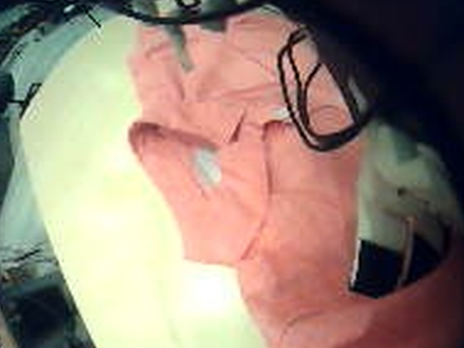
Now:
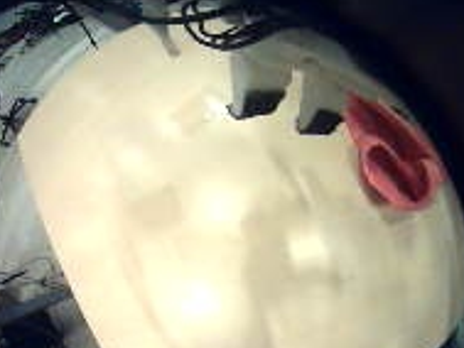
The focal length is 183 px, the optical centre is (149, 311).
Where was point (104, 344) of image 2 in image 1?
[88, 322]
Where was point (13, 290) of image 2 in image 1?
[29, 268]
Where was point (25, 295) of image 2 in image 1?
[41, 273]
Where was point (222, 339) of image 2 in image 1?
[189, 322]
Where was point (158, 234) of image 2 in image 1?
[128, 210]
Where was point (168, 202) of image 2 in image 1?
[136, 178]
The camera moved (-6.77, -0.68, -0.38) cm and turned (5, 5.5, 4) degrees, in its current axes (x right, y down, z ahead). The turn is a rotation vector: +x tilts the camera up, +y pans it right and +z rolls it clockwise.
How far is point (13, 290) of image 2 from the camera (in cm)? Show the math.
Match in image 1: (29, 268)
Lens distortion: too large to triangulate
Estimated depth ≈ 198.1 cm
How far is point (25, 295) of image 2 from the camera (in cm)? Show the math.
Match in image 1: (41, 273)
Lens distortion: too large to triangulate
Estimated depth ≈ 185.9 cm
